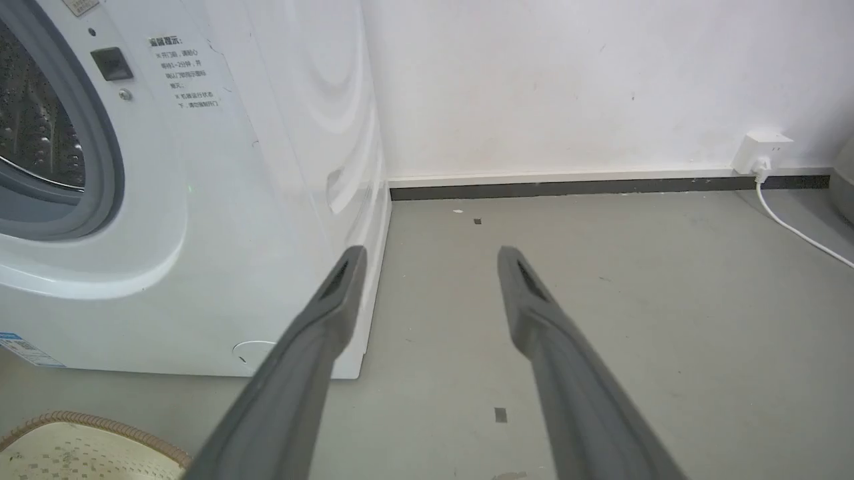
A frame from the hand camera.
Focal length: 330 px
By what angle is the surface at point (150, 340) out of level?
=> About 89°.
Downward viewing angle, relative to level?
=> About 43°.
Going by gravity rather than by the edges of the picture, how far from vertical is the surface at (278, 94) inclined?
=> About 0°.
